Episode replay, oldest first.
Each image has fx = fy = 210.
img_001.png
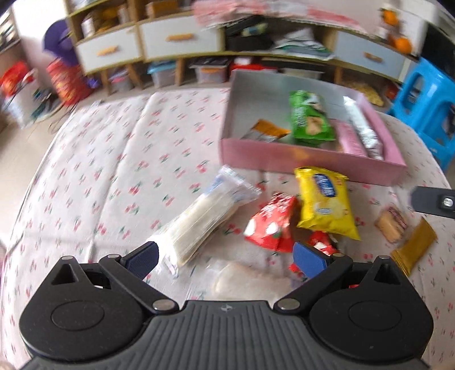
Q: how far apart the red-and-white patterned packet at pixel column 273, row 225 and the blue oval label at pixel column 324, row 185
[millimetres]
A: 71
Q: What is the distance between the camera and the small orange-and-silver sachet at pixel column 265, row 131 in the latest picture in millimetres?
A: 269
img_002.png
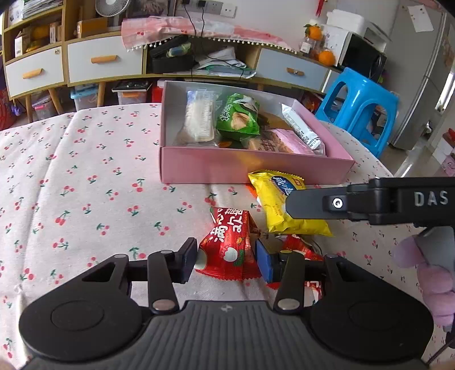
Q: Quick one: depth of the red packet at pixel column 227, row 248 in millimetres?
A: 138
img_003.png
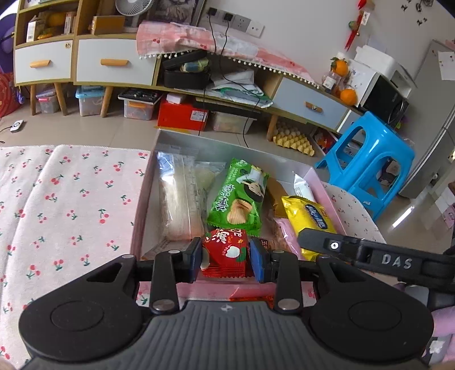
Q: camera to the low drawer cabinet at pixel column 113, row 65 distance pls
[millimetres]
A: 656
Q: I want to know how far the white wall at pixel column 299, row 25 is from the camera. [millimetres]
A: 848
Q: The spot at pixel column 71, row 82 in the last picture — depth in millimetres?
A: 691
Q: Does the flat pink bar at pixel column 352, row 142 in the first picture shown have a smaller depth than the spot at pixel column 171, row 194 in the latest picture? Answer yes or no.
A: No
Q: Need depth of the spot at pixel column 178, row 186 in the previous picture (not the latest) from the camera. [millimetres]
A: 212
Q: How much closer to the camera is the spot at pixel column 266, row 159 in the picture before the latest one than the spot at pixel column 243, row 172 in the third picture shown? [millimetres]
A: 39
